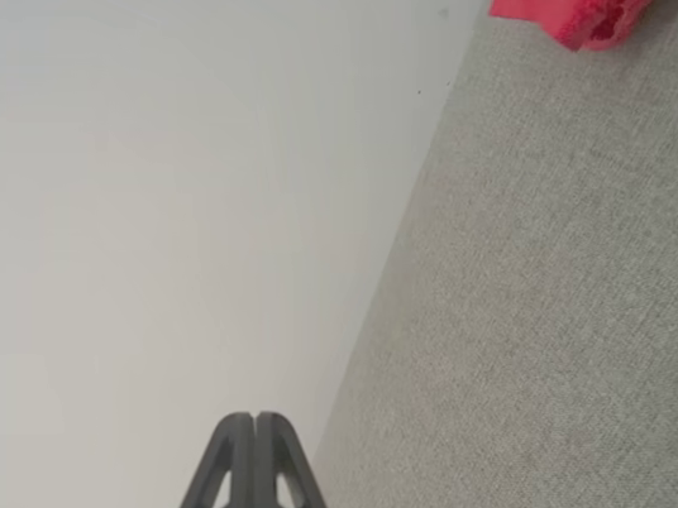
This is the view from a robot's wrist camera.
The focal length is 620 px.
What is the depth value of the surface at 286,82 in cm? Answer: around 58.0 cm
What is the depth value of the surface at 134,220 in cm? Answer: around 57.9 cm
What is the depth value of the surface at 37,223 in cm? Answer: around 55.1 cm
What is the depth value of the surface at 621,197 in cm? Answer: around 21.6 cm
